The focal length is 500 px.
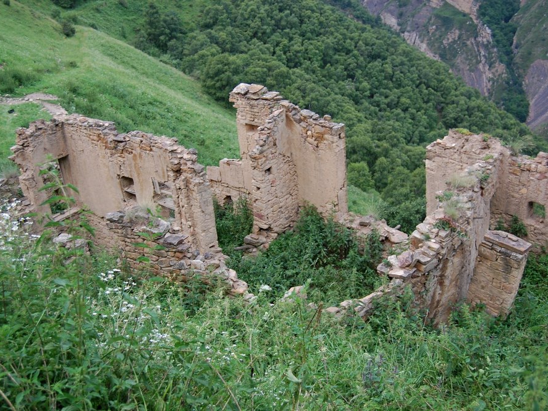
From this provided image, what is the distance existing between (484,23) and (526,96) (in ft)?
59.9

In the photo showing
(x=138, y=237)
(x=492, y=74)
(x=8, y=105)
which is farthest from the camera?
(x=492, y=74)

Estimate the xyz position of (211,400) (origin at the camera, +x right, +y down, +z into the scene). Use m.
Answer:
(-0.37, 1.17, 3.00)

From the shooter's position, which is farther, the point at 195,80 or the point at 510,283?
the point at 195,80

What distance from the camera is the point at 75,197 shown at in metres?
11.4

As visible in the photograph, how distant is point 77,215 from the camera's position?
10.8 metres

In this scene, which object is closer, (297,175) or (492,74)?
(297,175)

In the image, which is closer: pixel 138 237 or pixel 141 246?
pixel 141 246

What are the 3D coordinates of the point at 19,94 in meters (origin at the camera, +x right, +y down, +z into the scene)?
(-9.06, -3.96, 17.79)

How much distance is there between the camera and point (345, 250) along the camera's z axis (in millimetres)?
9087

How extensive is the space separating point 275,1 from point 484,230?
115 feet

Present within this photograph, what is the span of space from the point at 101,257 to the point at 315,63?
99.5ft

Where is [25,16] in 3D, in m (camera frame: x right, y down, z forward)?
(-14.13, -10.73, 28.38)

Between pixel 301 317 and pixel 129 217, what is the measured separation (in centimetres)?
371

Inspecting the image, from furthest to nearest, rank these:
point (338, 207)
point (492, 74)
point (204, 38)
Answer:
point (492, 74) → point (204, 38) → point (338, 207)

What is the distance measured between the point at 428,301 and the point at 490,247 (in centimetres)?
146

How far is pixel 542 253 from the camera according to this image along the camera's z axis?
9276 mm

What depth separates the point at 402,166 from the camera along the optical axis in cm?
2519

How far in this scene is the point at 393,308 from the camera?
606cm

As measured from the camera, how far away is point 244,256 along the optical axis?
9265mm

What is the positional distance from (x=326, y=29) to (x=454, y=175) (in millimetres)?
32588

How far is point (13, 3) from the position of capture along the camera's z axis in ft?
95.6

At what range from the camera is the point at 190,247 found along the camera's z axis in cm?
648
